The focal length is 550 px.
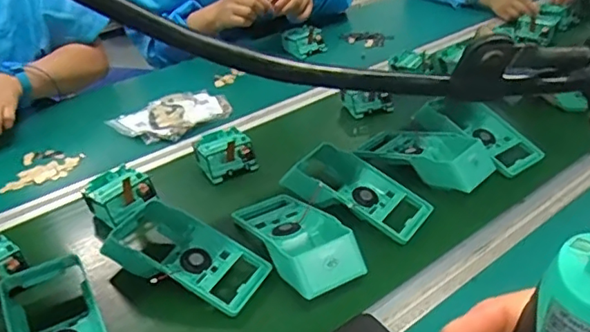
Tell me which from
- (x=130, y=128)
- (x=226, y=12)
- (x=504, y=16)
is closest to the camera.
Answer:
(x=130, y=128)

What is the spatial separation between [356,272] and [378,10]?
116.9 cm

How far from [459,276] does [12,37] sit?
2.741 feet

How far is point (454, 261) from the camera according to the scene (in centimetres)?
63.0

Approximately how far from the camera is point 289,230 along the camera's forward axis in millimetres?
657

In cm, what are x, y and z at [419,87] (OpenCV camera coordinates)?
(3.4, -2.1, 15.1)

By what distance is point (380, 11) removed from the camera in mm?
1581

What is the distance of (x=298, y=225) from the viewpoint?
65.9 cm

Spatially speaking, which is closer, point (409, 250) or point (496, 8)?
point (409, 250)

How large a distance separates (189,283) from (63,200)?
266mm

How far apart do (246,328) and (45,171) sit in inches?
17.24

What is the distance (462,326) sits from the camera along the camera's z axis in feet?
0.691

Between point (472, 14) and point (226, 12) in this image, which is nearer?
point (226, 12)

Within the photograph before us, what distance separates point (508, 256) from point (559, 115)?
371 millimetres

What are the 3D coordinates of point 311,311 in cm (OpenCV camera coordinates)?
(1.7, 15.0, 56.9)

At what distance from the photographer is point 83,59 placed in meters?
1.026

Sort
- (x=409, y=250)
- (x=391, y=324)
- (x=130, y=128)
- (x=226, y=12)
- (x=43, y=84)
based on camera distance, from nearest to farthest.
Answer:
(x=391, y=324) → (x=409, y=250) → (x=130, y=128) → (x=43, y=84) → (x=226, y=12)

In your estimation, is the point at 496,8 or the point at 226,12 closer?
the point at 226,12

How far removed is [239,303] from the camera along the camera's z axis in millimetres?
578

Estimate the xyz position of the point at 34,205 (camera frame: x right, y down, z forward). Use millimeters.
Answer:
(-347, 52, 736)

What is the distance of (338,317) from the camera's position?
57.6 centimetres

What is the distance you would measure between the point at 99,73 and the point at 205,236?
0.566 meters

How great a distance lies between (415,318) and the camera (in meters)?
0.554
